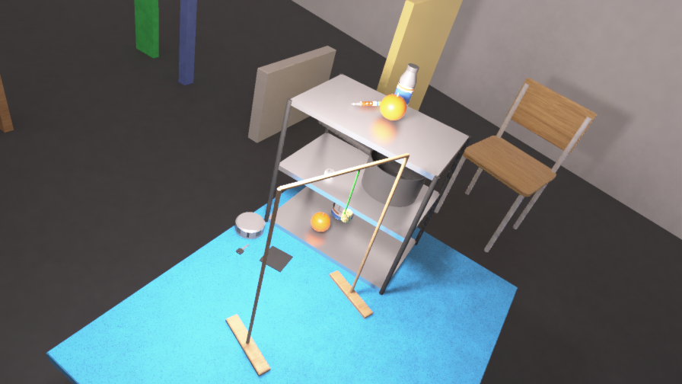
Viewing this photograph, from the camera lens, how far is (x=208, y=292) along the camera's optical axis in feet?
3.601

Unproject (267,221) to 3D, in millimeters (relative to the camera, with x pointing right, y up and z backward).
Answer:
(-224, -89, -1338)

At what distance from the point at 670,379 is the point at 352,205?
6.819 feet

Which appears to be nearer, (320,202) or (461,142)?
(461,142)

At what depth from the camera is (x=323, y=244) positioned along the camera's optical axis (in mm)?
1306

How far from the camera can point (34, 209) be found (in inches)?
78.64

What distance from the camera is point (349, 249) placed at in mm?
1316

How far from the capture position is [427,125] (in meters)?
1.167

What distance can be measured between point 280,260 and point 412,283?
394 mm

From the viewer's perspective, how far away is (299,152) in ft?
4.205

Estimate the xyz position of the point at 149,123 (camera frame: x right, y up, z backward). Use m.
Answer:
(-1.180, 0.420, -2.708)

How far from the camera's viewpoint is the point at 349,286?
1.208 metres

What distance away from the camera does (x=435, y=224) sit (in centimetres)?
264.1

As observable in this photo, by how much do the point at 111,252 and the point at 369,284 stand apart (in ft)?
4.195

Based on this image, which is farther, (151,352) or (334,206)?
(334,206)

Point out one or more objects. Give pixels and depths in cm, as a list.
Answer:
- pot (384, 181): 115.4 cm
- bottle (407, 82): 113.3 cm
- tile (277, 258): 123.4 cm
- can (250, 225): 126.0 cm

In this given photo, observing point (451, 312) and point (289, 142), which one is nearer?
point (451, 312)

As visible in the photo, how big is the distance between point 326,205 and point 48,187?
1520 millimetres
